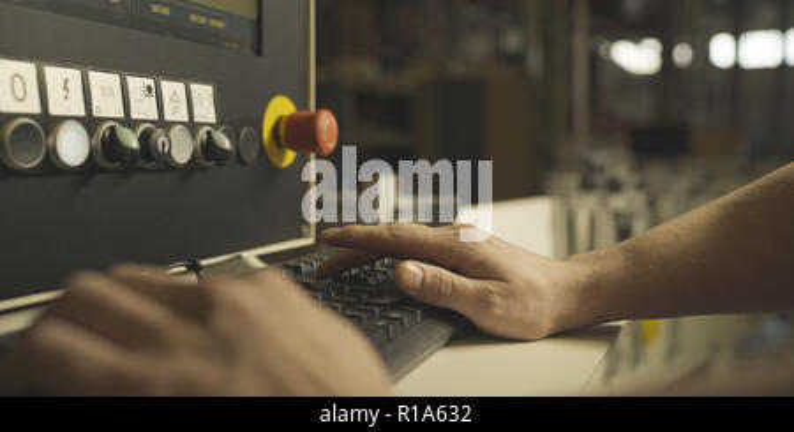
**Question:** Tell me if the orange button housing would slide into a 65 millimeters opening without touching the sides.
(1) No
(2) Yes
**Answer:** 2

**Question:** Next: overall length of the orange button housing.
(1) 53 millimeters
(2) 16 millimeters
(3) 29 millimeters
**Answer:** 1

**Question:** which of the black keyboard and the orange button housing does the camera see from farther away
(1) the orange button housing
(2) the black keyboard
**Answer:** 1

